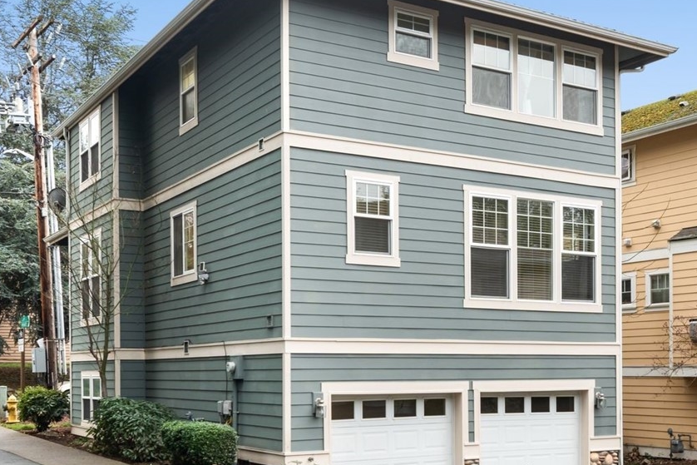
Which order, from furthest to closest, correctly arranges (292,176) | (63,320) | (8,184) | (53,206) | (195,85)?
(8,184) > (63,320) > (53,206) > (195,85) > (292,176)

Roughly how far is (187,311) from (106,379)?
10.3 feet

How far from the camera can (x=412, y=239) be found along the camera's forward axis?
15.0 meters

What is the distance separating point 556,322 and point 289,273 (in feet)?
16.6

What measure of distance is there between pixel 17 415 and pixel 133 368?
8.25 meters

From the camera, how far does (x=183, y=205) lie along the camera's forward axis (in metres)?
17.8

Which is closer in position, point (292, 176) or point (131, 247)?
point (292, 176)

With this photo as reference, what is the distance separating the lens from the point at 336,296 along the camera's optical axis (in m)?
14.2

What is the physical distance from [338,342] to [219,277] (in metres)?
2.98

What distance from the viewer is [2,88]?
42.8 meters

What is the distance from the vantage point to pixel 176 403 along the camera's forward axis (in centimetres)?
1798

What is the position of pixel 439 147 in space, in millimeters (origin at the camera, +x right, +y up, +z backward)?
(1455, 1346, -15404)

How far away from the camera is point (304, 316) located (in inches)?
545

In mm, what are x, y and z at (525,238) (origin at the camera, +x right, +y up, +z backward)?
(2959, -99, -16071)

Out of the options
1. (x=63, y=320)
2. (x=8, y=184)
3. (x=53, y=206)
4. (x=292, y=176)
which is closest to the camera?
(x=292, y=176)

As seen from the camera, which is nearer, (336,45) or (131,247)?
(336,45)

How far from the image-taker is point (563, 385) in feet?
53.3

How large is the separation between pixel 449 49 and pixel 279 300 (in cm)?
507

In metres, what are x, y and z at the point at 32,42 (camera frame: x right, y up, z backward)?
(-8.75, 5.28, -27.65)

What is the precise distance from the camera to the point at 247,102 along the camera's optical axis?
15382mm

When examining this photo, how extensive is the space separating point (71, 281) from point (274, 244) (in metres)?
9.19

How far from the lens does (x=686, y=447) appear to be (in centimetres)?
2024

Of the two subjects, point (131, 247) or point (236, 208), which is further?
point (131, 247)
